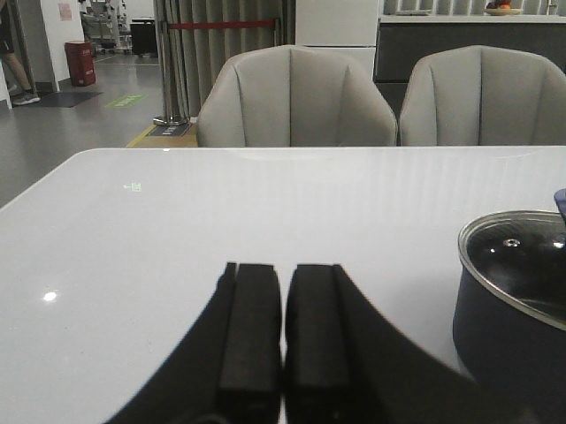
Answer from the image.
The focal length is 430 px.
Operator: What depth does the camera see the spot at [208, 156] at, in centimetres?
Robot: 81 cm.
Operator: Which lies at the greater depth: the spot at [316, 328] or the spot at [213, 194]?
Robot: The spot at [213, 194].
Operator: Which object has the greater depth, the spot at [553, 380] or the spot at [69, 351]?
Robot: The spot at [69, 351].
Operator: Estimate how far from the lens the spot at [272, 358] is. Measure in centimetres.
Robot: 8 cm.
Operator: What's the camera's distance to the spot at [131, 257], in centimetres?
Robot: 49 cm.
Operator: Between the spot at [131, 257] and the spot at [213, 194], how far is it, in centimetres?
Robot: 19 cm.
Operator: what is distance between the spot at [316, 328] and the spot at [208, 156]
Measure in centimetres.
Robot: 74 cm.
